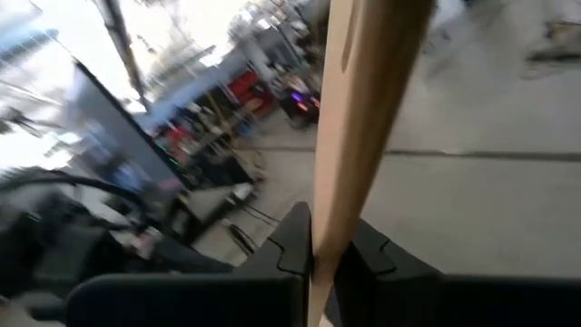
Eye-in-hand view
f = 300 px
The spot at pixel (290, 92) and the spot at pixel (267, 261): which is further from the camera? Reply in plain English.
Seen from the camera, of the spot at pixel (290, 92) and the spot at pixel (267, 261) the further one is the spot at pixel (290, 92).

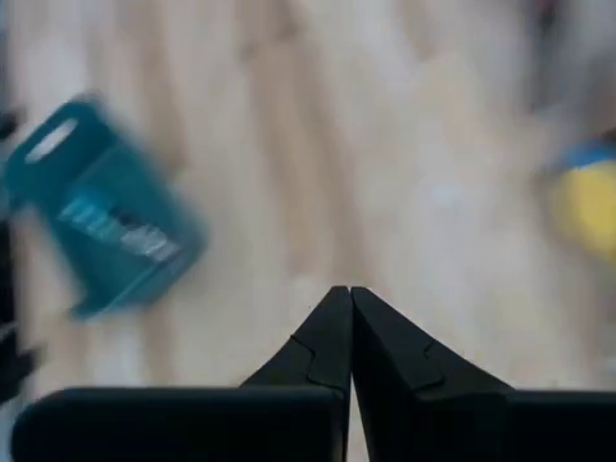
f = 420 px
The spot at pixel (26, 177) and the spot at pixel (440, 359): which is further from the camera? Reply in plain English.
Seen from the camera, of the spot at pixel (26, 177) and the spot at pixel (440, 359) the further one is the spot at pixel (26, 177).

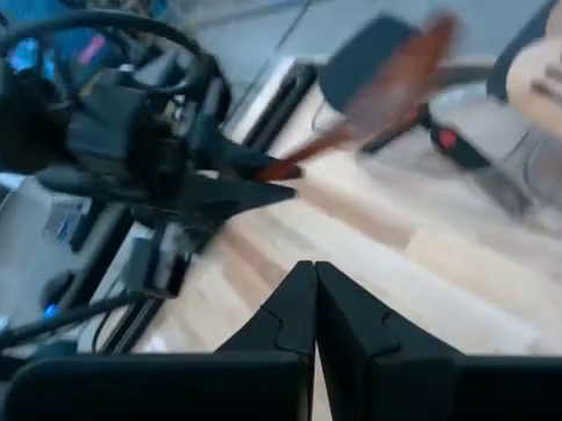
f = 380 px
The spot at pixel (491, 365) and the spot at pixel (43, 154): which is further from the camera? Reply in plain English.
Seen from the camera, of the spot at pixel (491, 365) and the spot at pixel (43, 154) the further one is the spot at pixel (43, 154).

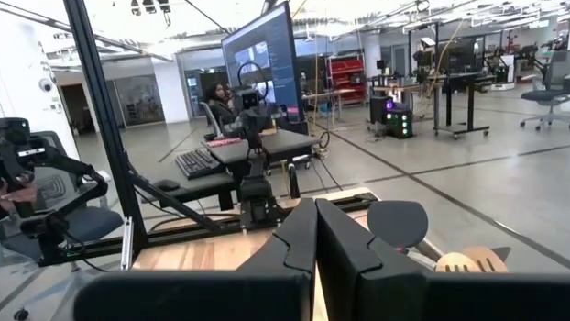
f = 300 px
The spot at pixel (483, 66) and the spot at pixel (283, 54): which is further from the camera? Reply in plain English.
Seen from the camera, of the spot at pixel (483, 66) and the spot at pixel (283, 54) the further one is the spot at pixel (483, 66).

